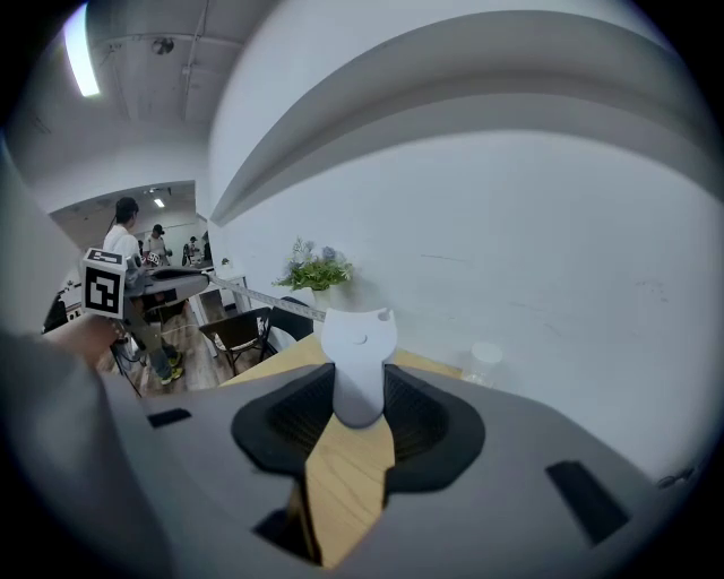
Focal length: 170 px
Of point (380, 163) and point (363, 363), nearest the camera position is point (363, 363).
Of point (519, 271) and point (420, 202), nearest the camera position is point (519, 271).
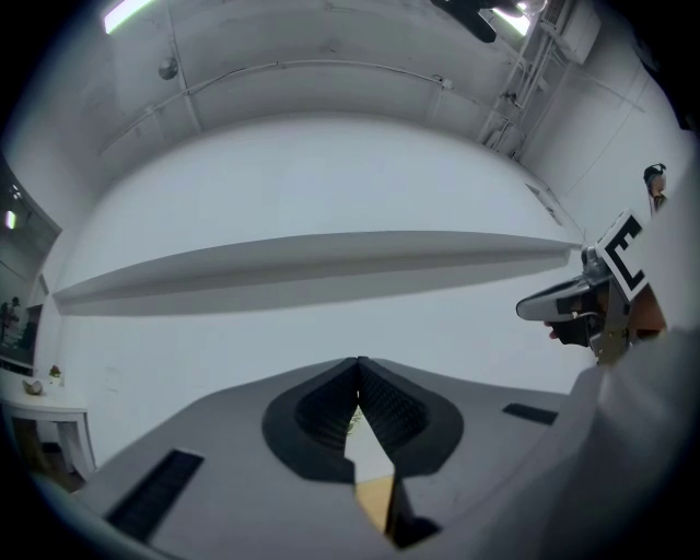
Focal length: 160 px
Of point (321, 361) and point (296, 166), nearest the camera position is point (321, 361).
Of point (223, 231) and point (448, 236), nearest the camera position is point (223, 231).
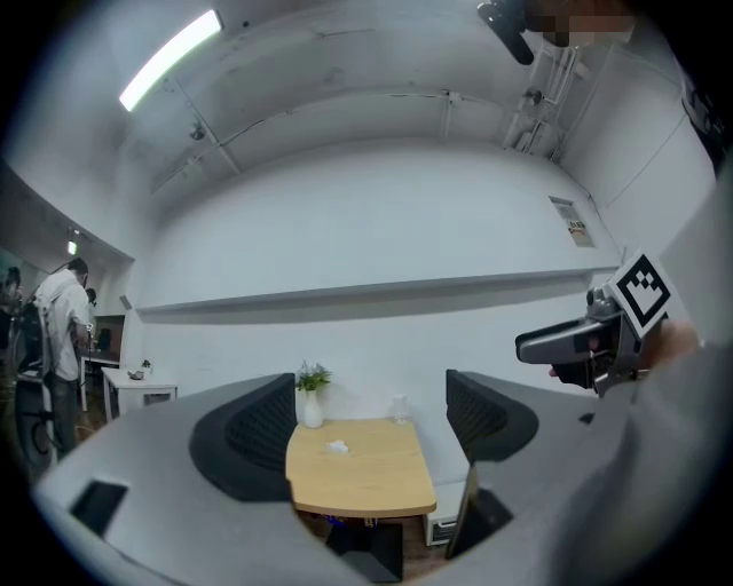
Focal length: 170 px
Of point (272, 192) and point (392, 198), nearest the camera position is point (392, 198).
